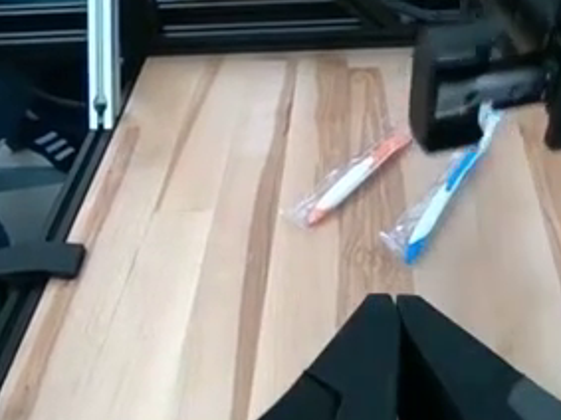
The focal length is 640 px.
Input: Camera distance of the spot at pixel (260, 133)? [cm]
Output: 50.7 cm
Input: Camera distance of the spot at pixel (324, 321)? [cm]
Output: 37.3 cm
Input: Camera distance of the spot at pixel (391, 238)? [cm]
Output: 41.3 cm
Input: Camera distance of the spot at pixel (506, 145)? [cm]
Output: 46.3 cm
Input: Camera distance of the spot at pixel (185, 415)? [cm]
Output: 34.2 cm
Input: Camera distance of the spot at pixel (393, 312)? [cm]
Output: 9.4 cm
